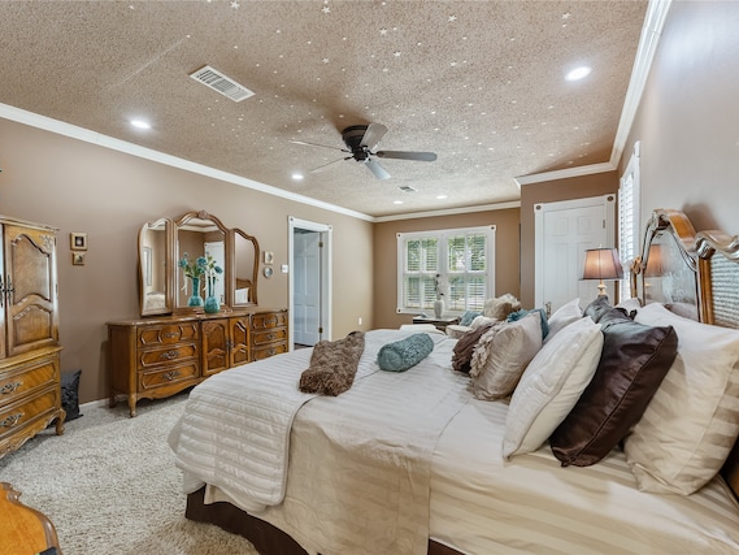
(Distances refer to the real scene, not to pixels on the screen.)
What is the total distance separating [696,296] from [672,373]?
469 millimetres

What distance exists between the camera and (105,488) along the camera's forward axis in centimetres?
201

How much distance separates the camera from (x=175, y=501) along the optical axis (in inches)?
74.5

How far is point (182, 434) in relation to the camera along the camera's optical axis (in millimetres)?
1647

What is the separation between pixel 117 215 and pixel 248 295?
172 centimetres

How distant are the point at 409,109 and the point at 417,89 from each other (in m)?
0.28

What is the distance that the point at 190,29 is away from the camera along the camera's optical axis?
5.98ft

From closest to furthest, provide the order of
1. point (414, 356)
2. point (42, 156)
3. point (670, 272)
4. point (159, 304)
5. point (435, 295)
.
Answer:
point (670, 272), point (414, 356), point (42, 156), point (159, 304), point (435, 295)

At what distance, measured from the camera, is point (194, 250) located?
13.0 feet

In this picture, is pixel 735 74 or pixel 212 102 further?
pixel 212 102

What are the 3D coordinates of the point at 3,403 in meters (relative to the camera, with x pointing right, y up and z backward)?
(-2.26, -0.78, -2.13)

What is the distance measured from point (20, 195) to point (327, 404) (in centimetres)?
320

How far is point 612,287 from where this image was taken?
3888 millimetres

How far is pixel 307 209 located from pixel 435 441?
4890 millimetres

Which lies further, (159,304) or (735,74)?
(159,304)

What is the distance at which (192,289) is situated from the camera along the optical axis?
3.91 meters

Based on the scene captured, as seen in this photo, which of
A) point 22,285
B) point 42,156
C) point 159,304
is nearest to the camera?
point 22,285

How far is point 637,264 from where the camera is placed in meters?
2.29

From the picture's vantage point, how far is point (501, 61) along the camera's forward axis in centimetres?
208

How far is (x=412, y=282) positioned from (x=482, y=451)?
575 centimetres

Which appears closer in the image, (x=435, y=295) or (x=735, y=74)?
(x=735, y=74)

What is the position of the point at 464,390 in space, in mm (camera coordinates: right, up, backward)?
(447, -532, -1620)

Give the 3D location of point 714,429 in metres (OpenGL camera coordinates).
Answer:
(0.83, -0.37, -0.82)
